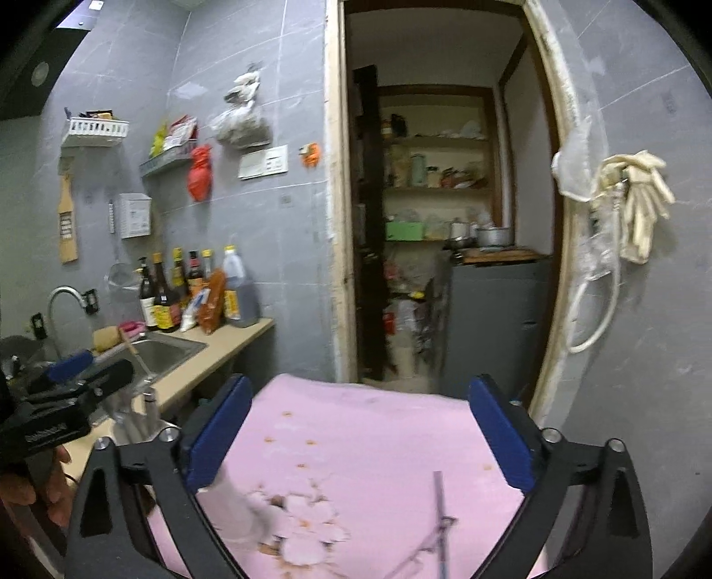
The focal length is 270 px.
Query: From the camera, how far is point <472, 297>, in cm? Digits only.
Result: 103.7
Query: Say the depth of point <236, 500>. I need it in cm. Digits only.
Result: 19.2
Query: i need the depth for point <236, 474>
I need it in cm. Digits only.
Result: 29.6
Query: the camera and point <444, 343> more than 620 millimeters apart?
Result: Yes.
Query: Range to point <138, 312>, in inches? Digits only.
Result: 30.6
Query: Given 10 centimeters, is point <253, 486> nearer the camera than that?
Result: No.
